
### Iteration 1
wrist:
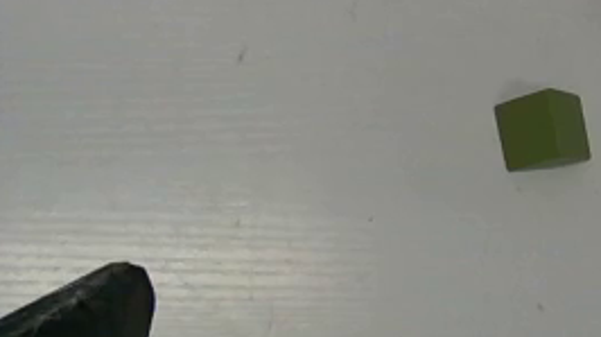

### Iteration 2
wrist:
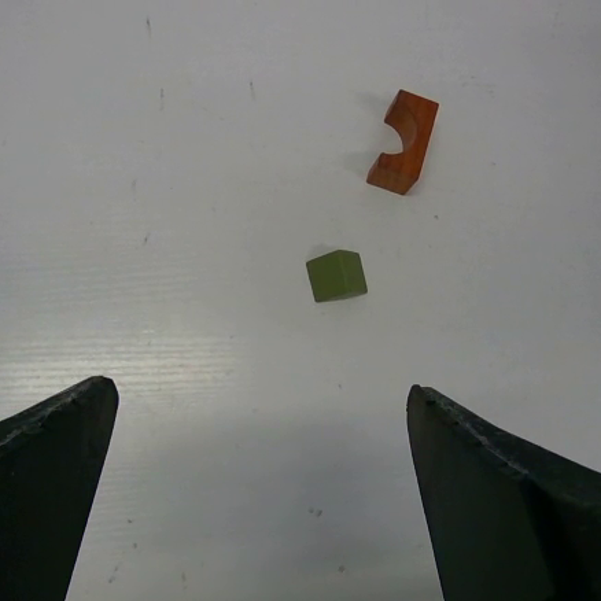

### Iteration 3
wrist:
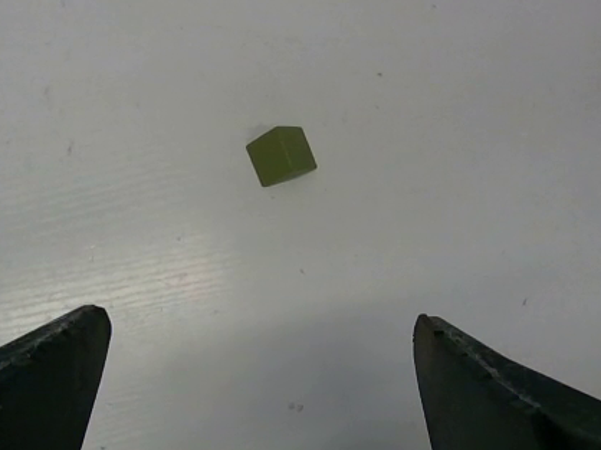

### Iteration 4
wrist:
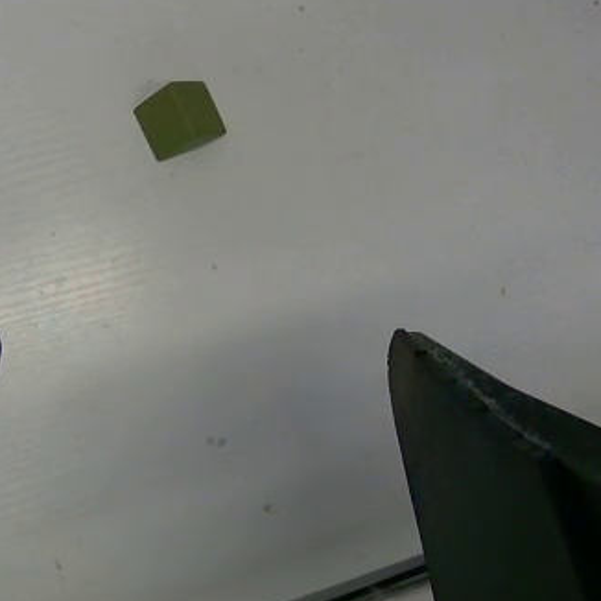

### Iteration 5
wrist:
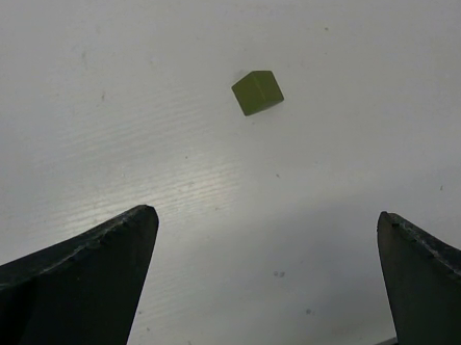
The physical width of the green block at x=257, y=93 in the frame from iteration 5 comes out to 0.037 meters.
